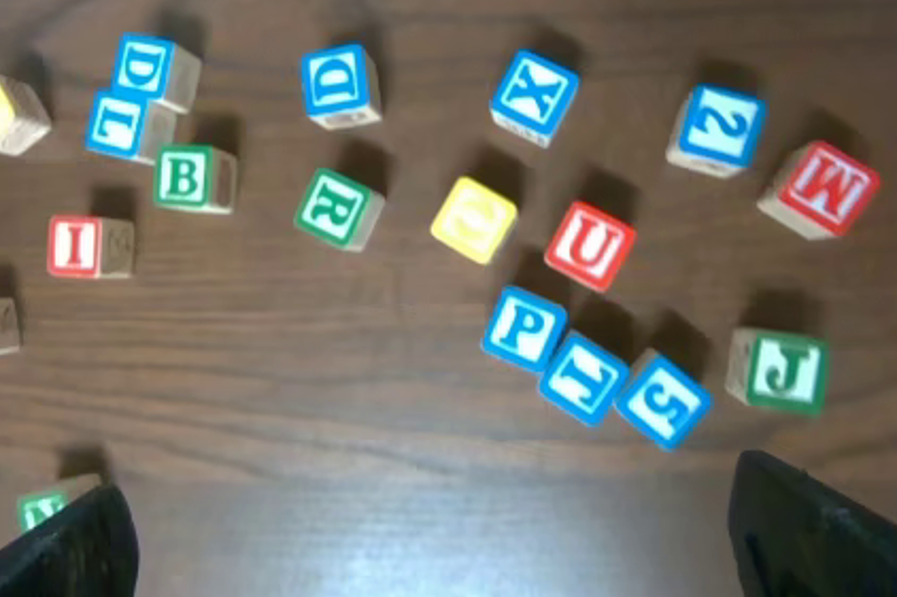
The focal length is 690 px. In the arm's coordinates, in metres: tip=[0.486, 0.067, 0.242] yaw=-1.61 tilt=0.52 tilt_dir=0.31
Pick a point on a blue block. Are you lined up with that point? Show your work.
Blue block: pixel (528, 321)
Going straight down, the gripper lands at: (509, 376)
Offset right in the picture ≈ 0.010 m
Offset up in the picture ≈ 0.027 m
Picture right, in the arm's axes = (cos(yaw), sin(yaw)) = (cos(-1.61), sin(-1.61)) = (-0.039, -0.999)
Picture up, in the arm's axes = (-sin(yaw), cos(yaw)) = (0.999, -0.039)
Move = offset right * picture right + offset up * picture up = 0.010 * (-0.039, -0.999) + 0.027 * (0.999, -0.039) = (0.027, -0.011) m
New position = tip + move = (0.486, 0.067) + (0.027, -0.011) = (0.513, 0.056) m
Length of the move = sqrt(0.027^2 + (-0.011)^2) = 0.029 m
Lined up (within 0.02 m)? 0.029 >= 0.02, so no
